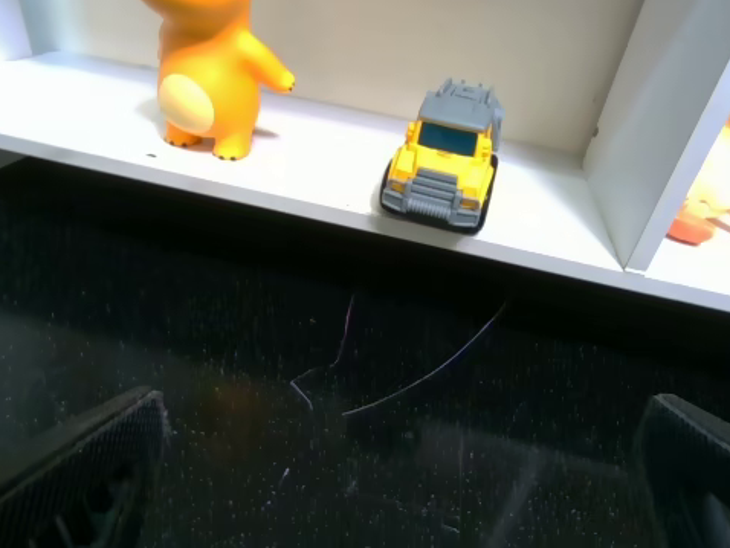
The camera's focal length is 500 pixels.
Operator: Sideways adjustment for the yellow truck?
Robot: right: 0.023 m
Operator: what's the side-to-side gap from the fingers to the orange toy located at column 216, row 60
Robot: left: 0.113 m
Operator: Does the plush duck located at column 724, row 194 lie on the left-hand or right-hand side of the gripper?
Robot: right
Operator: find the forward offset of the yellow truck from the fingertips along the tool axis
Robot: 0.188 m
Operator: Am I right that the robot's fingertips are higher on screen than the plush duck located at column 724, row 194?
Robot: no
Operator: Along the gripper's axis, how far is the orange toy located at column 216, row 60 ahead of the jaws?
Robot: 0.253 m
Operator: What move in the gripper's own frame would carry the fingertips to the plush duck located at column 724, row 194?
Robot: right: 0.221 m / down: 0.025 m / forward: 0.264 m
